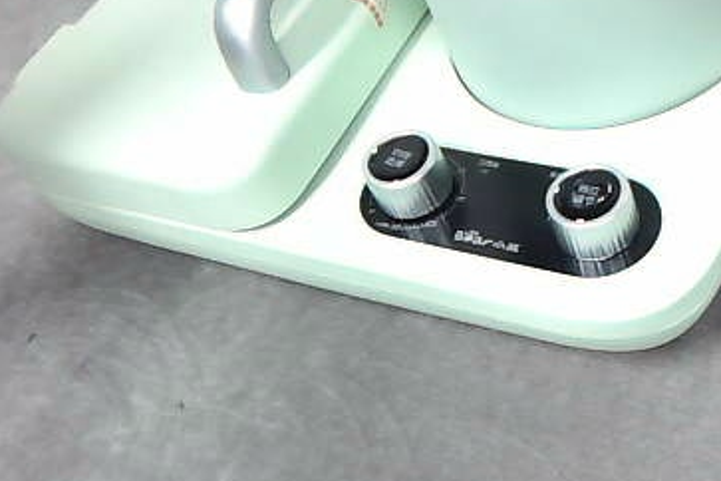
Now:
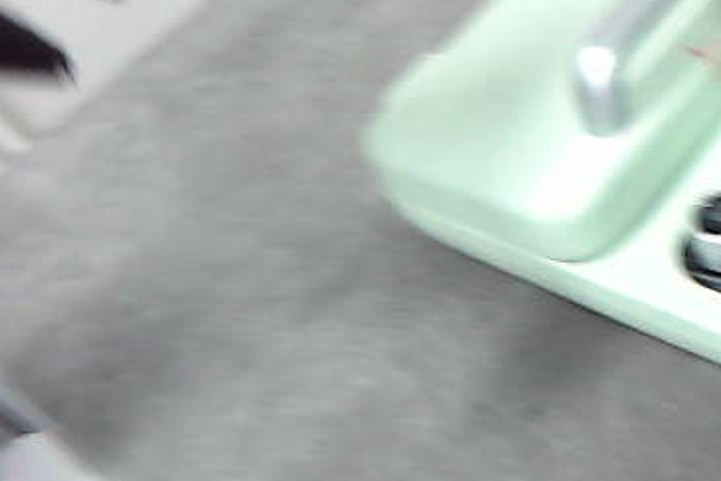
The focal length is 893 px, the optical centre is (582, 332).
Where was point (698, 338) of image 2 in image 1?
[393, 289]
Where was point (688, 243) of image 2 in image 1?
[370, 193]
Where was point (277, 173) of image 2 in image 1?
out of view
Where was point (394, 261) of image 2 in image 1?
[57, 261]
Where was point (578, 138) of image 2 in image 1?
[236, 98]
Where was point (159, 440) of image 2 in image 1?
out of view
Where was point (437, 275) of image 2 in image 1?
[111, 269]
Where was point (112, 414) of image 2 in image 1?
out of view
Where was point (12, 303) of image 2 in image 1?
out of view
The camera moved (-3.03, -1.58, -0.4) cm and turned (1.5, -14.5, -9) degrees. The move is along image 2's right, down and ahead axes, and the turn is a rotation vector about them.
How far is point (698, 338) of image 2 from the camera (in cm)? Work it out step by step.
Same point in image 1: (393, 289)
Lens distortion: small
Corrected for the turn = (393, 289) rotated by (-1.5, 14.5, 9) degrees = (628, 302)
Shift in x = 628 - 698 = -70 px
Pixels from centre = 628 - 582 = 46 px
Depth = (focal length * move right - pixels from centre * move ahead) / shift = (893 * (-3.03) - 46 * (-0.4)) / (-70) = (-2705.79 - (-18.4)) / (-70) = -2687.39 / (-70) = 38.4 cm
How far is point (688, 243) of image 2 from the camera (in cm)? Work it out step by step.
Same point in image 1: (370, 193)
Lens distortion: small
Corrected for the turn = (370, 193) rotated by (-1.5, 14.5, 9) degrees = (621, 207)
Shift in x = 621 - 688 = -67 px
Pixels from centre = 621 - 582 = 39 px
Depth = (focal length * move right - pixels from centre * move ahead) / shift = (893 * (-3.03) - 39 * (-0.4)) / (-67) = (-2705.79 - (-15.6)) / (-67) = -2690.19 / (-67) = 40.2 cm
